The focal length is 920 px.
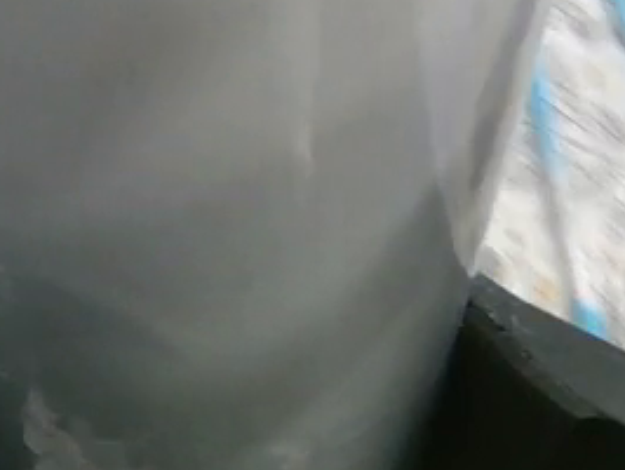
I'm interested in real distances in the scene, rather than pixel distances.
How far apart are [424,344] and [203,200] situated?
0.143 feet

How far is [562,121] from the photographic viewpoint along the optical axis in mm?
492

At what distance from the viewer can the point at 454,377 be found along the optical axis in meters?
0.112

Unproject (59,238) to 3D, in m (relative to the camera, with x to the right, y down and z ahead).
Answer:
(-0.018, 0.000, 0.064)

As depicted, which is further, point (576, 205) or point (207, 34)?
point (576, 205)

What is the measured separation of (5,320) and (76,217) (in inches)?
0.54

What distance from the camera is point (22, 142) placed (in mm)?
58

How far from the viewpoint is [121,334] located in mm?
70

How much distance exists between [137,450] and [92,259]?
2.2cm

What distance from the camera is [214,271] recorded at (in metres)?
0.068

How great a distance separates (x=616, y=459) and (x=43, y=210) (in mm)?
45

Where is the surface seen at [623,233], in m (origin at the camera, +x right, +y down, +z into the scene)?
(0.168, -0.002, 0.525)

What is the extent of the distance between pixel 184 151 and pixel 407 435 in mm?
60

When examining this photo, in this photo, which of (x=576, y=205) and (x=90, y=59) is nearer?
(x=90, y=59)

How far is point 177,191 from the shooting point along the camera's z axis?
62mm

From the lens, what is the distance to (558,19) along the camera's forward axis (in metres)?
0.483

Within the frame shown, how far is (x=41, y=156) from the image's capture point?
5.9 cm

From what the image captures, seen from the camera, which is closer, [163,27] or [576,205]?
[163,27]

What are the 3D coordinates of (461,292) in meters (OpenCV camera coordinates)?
(0.016, 0.006, 0.107)

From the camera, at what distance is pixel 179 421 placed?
0.255 feet
